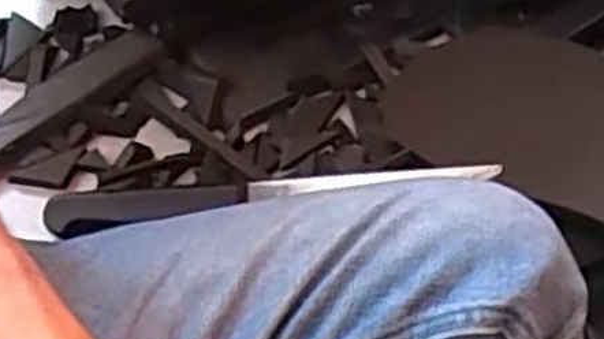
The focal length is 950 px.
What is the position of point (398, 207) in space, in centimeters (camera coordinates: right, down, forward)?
(4.0, 1.6, 39.9)

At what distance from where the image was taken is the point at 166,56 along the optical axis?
621mm

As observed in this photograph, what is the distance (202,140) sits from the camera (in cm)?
57.5

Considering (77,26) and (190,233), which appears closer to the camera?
(190,233)

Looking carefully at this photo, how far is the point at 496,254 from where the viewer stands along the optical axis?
1.250ft

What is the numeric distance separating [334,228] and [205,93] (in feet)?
0.736

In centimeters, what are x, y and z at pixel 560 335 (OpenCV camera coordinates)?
(10.6, 6.8, 39.2)

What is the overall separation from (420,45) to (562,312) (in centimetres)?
24.8

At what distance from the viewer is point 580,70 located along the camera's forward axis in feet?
1.695

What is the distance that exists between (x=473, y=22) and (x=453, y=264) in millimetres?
248

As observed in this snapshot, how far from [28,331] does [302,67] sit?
0.367 metres

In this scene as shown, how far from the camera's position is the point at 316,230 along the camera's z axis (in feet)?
1.319

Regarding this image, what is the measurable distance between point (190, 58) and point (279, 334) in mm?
283

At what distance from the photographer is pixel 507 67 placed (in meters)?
0.542

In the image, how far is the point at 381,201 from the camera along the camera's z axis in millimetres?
406

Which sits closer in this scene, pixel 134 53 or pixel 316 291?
pixel 316 291

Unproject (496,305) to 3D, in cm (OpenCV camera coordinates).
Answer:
(7.5, 5.2, 36.8)

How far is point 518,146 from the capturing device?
50.0cm

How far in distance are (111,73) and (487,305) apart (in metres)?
0.324

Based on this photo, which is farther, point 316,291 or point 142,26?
point 142,26

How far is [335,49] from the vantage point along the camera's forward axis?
0.603 meters

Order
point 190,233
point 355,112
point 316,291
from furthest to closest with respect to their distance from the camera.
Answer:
point 355,112
point 190,233
point 316,291

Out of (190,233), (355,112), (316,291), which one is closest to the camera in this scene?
(316,291)
